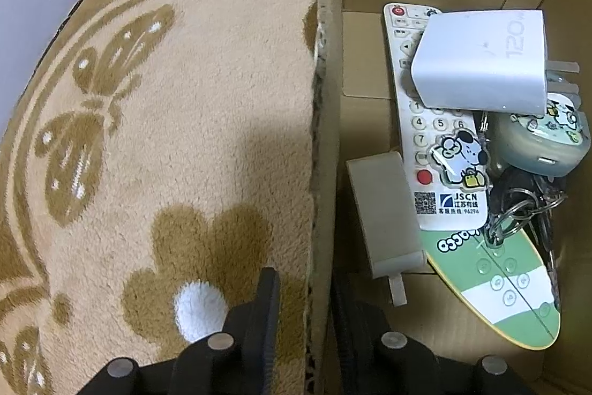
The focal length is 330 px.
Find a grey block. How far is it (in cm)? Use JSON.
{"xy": [386, 227], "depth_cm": 12.7}
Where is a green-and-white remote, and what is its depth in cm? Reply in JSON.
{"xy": [501, 288], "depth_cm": 14.7}
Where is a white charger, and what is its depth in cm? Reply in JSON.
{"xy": [481, 60], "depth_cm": 11.8}
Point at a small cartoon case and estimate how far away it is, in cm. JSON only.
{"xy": [544, 139], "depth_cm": 12.1}
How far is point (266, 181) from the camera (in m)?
0.181
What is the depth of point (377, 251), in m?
0.125
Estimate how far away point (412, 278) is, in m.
0.159
